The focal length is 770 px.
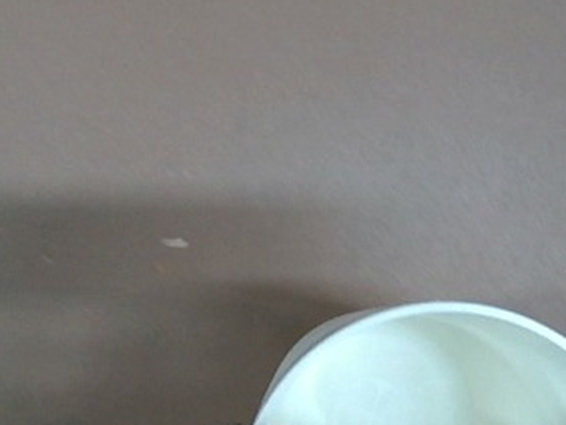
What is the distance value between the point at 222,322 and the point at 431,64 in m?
0.10

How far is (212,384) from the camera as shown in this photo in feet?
0.77

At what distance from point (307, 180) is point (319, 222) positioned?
1.3cm

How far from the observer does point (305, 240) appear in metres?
0.23

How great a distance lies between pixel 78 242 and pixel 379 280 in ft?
0.30

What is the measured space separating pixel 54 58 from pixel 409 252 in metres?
0.12

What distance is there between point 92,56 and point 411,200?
0.351 feet

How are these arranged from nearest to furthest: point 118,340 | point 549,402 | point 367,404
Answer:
1. point 549,402
2. point 367,404
3. point 118,340

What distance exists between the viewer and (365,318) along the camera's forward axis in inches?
6.13

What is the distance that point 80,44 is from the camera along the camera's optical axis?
236 mm

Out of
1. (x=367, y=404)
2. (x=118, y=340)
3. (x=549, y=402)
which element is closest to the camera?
(x=549, y=402)

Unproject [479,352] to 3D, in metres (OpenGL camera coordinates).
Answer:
(0.047, -0.033, -0.184)

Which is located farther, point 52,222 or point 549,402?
point 52,222

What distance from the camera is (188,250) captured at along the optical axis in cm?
23.4

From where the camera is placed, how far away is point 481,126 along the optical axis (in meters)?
0.23

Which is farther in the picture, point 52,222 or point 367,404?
point 52,222

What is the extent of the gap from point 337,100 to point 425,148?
31 millimetres

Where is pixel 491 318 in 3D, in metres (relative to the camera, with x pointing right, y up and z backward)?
(0.043, -0.021, -0.158)

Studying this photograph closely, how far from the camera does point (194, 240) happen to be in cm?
23.5

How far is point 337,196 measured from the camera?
0.770 ft

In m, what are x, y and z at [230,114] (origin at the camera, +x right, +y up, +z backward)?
(-0.016, 0.030, -0.236)

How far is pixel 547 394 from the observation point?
16.8cm

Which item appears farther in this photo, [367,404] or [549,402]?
[367,404]
